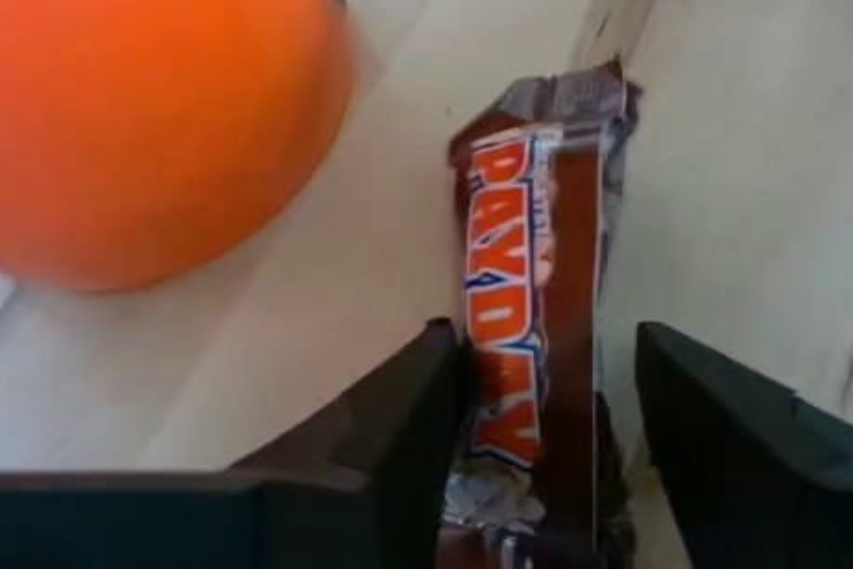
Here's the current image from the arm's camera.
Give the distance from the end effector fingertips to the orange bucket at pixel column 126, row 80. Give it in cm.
7.8
